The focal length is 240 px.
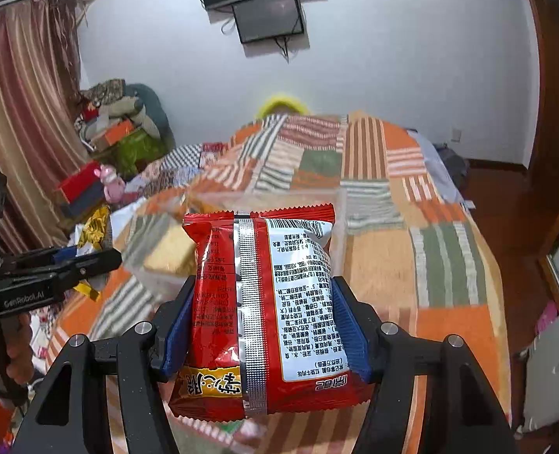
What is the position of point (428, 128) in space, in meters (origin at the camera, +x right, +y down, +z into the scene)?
(1.065, -0.685, 1.368)

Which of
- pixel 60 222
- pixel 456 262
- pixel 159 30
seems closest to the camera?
pixel 456 262

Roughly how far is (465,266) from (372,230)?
146 mm

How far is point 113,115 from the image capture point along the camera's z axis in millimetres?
1342

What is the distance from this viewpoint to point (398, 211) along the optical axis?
0.377 m

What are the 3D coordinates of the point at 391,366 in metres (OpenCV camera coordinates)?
(0.035, 0.043, 0.059)

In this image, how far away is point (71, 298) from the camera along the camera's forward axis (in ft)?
1.154

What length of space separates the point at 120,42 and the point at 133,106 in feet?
2.152

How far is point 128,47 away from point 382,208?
208.8cm

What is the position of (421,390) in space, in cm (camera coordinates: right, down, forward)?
(13.0, 14.6, 15.1)

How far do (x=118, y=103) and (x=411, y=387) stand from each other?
6.719 ft

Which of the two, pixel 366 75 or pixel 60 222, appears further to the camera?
pixel 366 75

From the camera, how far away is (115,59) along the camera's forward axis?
4.165ft

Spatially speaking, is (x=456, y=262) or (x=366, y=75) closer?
(x=456, y=262)

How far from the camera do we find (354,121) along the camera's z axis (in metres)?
0.723

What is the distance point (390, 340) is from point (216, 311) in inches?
2.69

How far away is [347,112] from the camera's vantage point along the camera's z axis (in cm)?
143.4

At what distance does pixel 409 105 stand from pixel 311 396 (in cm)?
173.8

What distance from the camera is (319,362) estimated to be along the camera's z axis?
0.083 meters

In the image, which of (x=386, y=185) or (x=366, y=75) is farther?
(x=366, y=75)

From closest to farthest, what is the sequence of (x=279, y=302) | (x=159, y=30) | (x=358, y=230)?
(x=279, y=302), (x=358, y=230), (x=159, y=30)

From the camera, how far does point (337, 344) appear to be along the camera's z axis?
0.087 metres

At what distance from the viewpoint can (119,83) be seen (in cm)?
138.2
